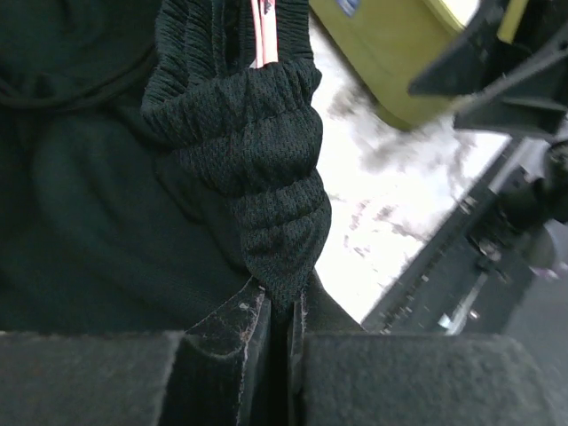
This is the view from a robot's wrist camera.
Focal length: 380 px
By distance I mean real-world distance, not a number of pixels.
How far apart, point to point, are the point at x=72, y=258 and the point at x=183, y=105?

23.0 cm.

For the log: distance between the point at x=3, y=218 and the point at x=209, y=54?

25.2 cm.

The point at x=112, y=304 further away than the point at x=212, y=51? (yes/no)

Yes.

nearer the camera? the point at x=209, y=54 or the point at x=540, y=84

The point at x=209, y=54.

